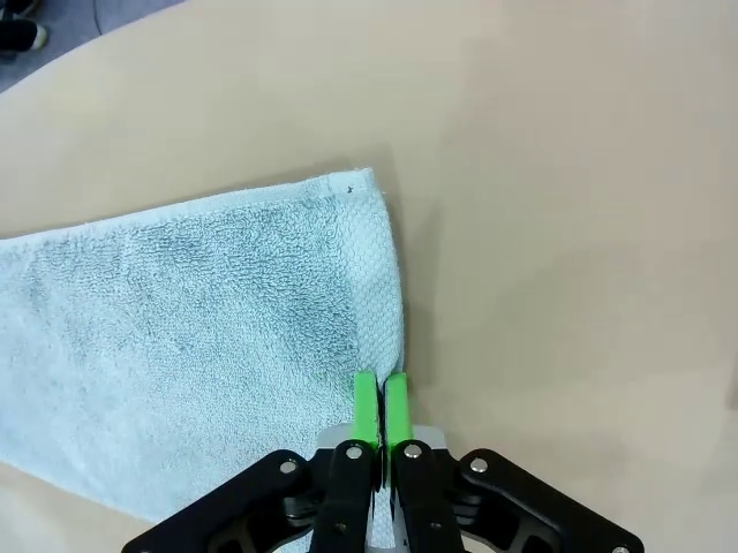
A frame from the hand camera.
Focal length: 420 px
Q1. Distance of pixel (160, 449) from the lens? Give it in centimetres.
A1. 19.1

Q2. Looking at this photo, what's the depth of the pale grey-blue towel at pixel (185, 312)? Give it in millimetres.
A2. 168

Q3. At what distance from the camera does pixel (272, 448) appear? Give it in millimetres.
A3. 173

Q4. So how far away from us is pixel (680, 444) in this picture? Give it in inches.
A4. 5.6

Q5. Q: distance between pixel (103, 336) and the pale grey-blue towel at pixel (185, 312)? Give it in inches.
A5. 2.4

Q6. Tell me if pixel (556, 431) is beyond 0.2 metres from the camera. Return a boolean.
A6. False

